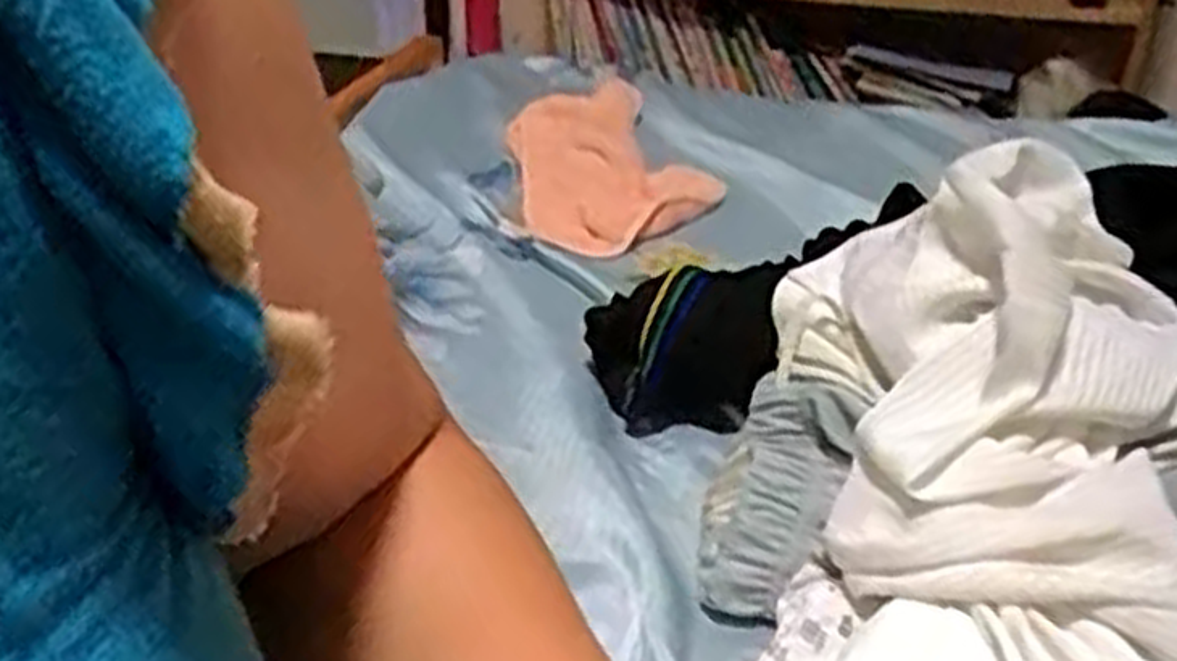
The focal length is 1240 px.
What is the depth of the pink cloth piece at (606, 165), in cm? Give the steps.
Edge pixels: (506, 130), (726, 191)
Real size: about 22.8 cm
Size in the image = sqrt((726 - 506)^2 + (191 - 130)^2) = 228 px
Depth = focal length * real size / size in the image = 1240 * 22.8 / 228 = 124.0 cm
